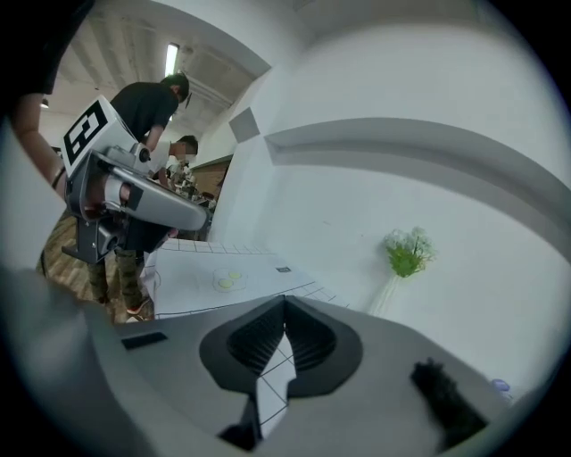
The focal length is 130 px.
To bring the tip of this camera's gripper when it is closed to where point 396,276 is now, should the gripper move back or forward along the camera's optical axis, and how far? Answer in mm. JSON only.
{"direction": "forward", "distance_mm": 235}

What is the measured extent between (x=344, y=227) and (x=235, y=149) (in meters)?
1.06

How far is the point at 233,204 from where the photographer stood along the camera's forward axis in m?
0.84

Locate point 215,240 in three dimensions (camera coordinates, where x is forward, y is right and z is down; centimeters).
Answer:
(95.8, -54.5, 10.6)

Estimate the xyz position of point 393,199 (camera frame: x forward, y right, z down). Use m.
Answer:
(0.431, 0.411, -0.104)

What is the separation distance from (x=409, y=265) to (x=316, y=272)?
1.290ft

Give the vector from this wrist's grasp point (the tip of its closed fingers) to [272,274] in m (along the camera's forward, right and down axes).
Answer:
(0.434, -0.052, 0.146)

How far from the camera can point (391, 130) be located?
0.37m

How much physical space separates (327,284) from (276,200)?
1.897 feet

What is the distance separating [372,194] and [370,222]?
11.9cm

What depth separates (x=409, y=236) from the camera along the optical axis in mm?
312

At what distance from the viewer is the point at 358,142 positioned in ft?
1.76

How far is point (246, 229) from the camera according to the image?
945 millimetres

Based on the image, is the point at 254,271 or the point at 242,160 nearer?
the point at 254,271

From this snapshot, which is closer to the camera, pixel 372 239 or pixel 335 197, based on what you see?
pixel 372 239

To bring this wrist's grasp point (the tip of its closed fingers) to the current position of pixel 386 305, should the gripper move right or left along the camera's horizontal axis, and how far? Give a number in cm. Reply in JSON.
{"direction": "right", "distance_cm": 32.7}

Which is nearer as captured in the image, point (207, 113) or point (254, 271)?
point (254, 271)

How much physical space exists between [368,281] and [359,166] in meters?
0.49

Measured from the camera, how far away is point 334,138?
0.59 meters

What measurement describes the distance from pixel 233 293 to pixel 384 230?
0.56 metres

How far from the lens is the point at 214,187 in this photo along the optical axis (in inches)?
70.24

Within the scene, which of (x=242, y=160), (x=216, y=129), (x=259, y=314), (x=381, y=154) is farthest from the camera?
(x=216, y=129)

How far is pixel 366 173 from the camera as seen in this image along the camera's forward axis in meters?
0.51

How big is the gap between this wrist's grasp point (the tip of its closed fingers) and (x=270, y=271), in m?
0.48

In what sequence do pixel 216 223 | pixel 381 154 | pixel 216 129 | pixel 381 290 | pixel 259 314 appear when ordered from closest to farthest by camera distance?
pixel 259 314 → pixel 381 290 → pixel 381 154 → pixel 216 223 → pixel 216 129

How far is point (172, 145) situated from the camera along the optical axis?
84.9 cm

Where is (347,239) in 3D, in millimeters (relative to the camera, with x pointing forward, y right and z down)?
(541, 258, 55)
